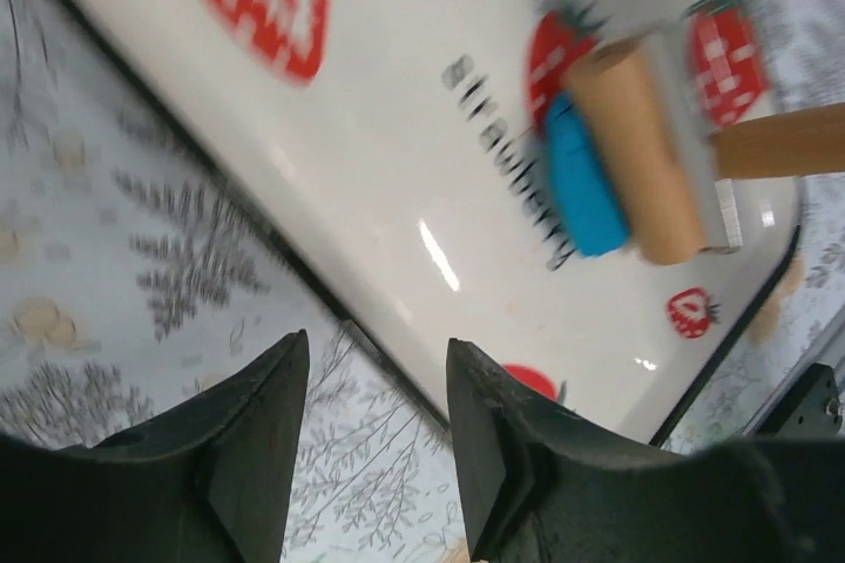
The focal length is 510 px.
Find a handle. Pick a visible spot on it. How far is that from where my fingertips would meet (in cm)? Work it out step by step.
Where the fingertips would meet: pixel (378, 350), depth ≈ 14.9 cm
Handle: pixel (820, 140), depth ≈ 16.9 cm
Forward = object depth − fingertip depth = 16.9 − 14.9 = 2.0 cm
Right of the fingertips ≈ 15.0 cm
Down from the fingertips ≈ -6.8 cm
Straight-line distance = √(forward² + right² + down²) = √(2.0² + 15.0² + (-6.8)²) = 16.6 cm
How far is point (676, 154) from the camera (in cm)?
21.2
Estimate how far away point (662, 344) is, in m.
0.290
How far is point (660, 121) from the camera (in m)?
0.205
